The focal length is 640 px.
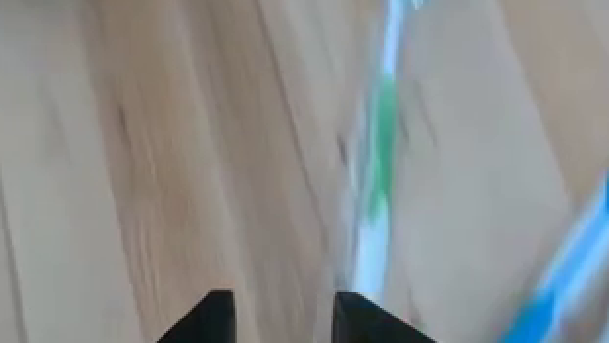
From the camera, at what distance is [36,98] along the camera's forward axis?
0.837ft

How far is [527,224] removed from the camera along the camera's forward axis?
0.258 meters

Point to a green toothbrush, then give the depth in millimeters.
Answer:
(382, 147), 261 millimeters

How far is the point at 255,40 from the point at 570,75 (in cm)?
13.0

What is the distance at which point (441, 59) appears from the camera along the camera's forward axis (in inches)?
10.77

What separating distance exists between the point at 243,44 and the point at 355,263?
0.102m

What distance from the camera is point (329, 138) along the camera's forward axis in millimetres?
260

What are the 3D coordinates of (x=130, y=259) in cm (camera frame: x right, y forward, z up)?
(-6.8, 24.1, -3.4)

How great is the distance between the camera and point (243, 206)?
250 millimetres

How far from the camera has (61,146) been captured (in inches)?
9.86

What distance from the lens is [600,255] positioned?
25.1 cm

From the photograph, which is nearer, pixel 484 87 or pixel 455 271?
pixel 455 271

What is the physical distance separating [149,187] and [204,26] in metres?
0.073

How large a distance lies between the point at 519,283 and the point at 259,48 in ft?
0.455

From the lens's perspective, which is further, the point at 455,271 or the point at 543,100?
the point at 543,100

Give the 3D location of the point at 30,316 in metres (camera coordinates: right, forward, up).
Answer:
(-0.106, 0.232, -0.056)

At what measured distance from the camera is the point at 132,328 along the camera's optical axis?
0.234m

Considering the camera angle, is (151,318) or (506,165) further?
(506,165)
